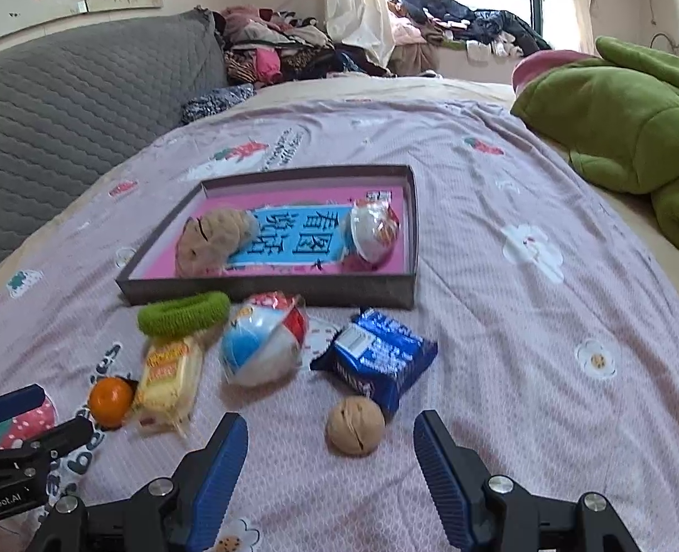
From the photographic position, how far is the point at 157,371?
20.3 centimetres

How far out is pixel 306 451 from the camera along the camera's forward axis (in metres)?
0.176

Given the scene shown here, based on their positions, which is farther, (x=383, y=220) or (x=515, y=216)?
(x=515, y=216)

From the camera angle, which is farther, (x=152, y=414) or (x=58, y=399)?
(x=58, y=399)

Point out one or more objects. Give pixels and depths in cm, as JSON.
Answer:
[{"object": "tray", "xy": [331, 291], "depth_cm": 27.3}, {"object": "walnut", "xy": [356, 425], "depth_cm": 17.1}]

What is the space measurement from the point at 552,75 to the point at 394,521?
32.41 inches

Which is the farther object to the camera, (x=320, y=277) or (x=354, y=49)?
(x=354, y=49)

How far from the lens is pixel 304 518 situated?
14.3cm

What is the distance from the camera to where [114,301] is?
1.035 ft

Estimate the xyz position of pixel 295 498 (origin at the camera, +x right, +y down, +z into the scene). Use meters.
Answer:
(-0.023, 0.116, 0.152)

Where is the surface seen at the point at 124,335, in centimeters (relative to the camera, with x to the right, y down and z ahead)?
(-20.8, 5.0, 28.0)

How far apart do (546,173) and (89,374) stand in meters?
0.638

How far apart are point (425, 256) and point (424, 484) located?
8.47 inches

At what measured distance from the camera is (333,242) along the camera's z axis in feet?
1.152

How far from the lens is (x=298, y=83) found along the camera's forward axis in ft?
4.885

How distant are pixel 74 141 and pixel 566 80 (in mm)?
1229

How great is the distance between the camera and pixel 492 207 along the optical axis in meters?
0.381

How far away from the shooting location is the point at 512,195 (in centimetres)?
40.4
